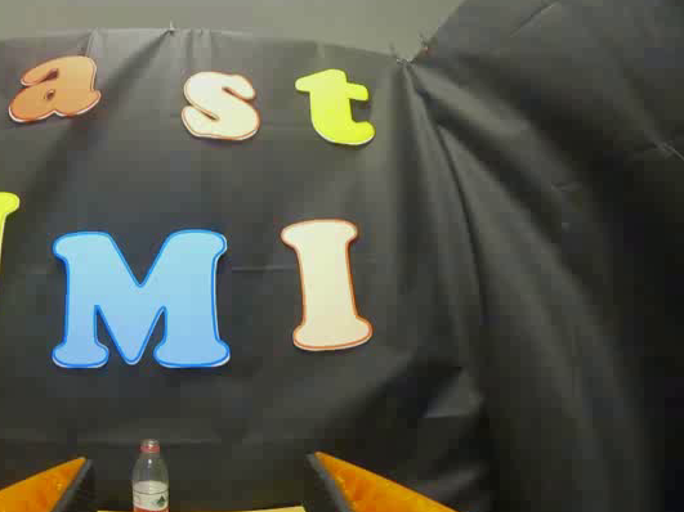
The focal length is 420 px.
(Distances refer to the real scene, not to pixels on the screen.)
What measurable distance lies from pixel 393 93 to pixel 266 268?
27.56 inches

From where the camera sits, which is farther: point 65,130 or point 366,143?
point 366,143

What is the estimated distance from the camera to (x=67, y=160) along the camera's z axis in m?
0.733

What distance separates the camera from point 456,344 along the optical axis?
86.2cm

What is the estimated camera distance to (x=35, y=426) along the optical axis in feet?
1.849

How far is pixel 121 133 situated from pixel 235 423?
757mm

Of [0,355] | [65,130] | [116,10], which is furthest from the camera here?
[116,10]

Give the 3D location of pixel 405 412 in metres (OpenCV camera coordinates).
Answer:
(0.156, 0.365, 0.827)

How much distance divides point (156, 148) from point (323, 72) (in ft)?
1.756

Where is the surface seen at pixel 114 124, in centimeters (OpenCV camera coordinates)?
(-48.9, -36.1, 79.7)

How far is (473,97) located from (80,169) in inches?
39.73

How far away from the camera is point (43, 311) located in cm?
63.3

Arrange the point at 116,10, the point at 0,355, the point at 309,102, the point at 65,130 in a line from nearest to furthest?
1. the point at 0,355
2. the point at 65,130
3. the point at 309,102
4. the point at 116,10

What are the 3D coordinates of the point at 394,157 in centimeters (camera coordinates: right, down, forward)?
(14.6, -27.6, 101.8)

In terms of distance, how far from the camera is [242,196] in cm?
85.3

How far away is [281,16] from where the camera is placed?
1.743 m

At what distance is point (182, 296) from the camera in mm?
746

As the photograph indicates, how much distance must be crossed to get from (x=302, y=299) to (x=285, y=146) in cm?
40.3

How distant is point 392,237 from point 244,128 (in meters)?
0.441

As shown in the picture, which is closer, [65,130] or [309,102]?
[65,130]

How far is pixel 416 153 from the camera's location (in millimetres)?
1030

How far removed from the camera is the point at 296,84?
3.302 feet
